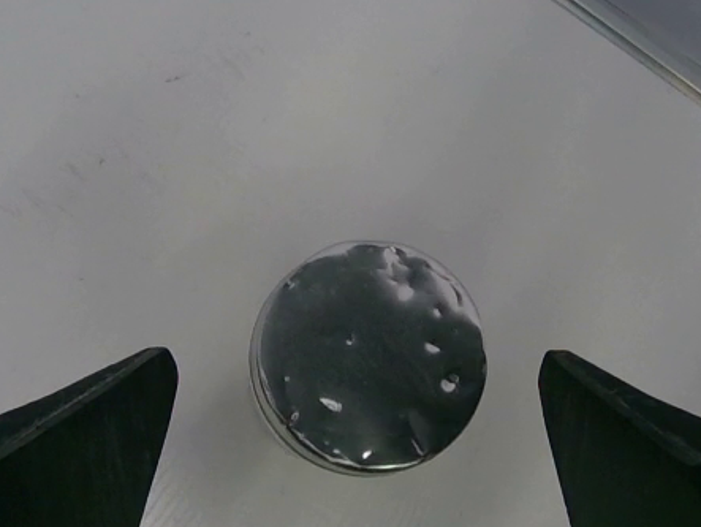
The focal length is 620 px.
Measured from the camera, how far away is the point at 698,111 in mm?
362

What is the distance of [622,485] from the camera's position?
0.096m

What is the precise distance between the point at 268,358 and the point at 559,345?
0.212m

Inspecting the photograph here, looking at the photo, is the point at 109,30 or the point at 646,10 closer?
the point at 109,30

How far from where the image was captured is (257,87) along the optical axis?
12.58 inches

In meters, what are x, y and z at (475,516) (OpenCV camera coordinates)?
(0.059, 0.118, 0.281)

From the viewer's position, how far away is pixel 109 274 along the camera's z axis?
0.932 ft

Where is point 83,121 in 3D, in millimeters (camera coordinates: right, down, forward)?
(-126, -67, 301)

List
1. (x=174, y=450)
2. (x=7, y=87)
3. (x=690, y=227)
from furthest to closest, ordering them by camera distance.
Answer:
(x=690, y=227) → (x=7, y=87) → (x=174, y=450)

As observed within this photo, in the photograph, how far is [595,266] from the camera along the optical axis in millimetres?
324

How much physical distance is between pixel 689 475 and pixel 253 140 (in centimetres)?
26.9

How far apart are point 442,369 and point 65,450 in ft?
0.266

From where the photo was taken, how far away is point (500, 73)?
0.346 m

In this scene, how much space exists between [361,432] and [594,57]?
1.005ft

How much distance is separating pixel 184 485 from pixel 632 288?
245 mm

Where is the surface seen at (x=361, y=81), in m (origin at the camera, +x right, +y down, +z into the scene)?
(0.006, -0.096, 0.330)

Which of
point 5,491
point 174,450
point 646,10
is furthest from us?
point 646,10

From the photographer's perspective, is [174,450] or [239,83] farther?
[239,83]

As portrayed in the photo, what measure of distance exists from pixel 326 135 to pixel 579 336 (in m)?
0.166

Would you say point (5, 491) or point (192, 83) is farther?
point (192, 83)

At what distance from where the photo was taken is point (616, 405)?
0.101 m

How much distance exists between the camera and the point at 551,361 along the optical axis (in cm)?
14.1

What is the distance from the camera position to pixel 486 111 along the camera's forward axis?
0.338 m
